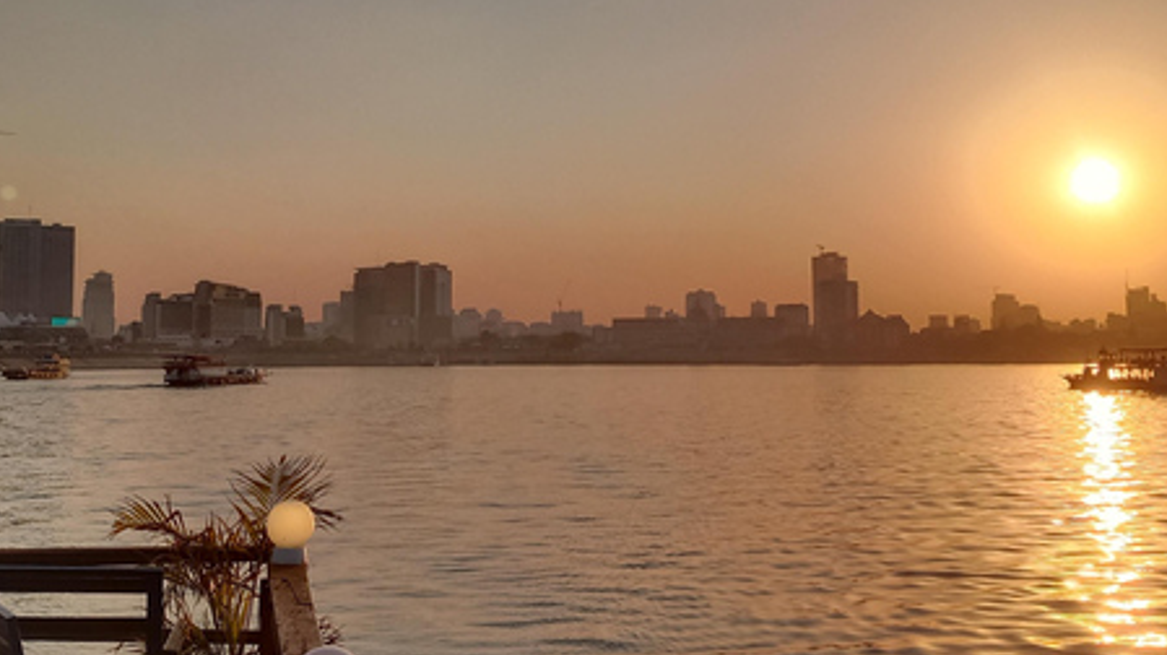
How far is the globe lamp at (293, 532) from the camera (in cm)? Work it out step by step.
Endpoints: (291, 499), (290, 565)
True size ~ 29.3 cm
Size in pixels = sqrt((291 - 290)**2 + (565 - 499)**2) = 66 px
Focal length ~ 1260 px
Depth = focal length * true size / size in pixels = 1260 * 29.3 / 66 = 559.4 cm
